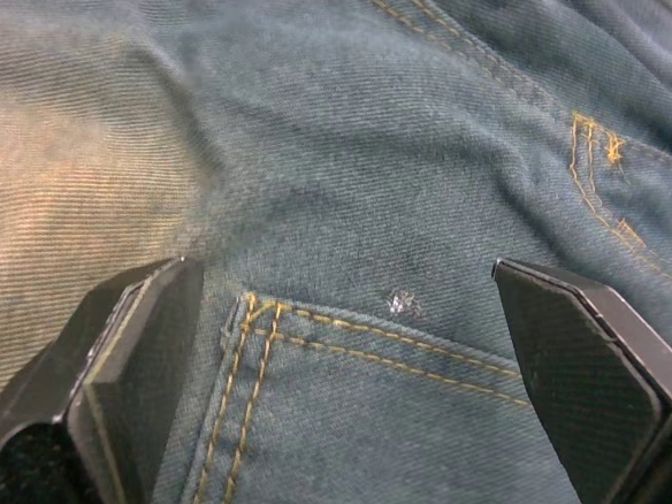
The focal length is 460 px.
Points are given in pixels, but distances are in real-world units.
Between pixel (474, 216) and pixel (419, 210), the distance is 1.8 cm.
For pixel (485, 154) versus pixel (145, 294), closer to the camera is pixel (145, 294).
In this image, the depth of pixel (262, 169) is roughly 10.4 cm.
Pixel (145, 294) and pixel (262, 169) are 4.3 cm apart.
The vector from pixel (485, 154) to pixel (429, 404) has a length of 7.0 cm.
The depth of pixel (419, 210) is 11.4 cm.
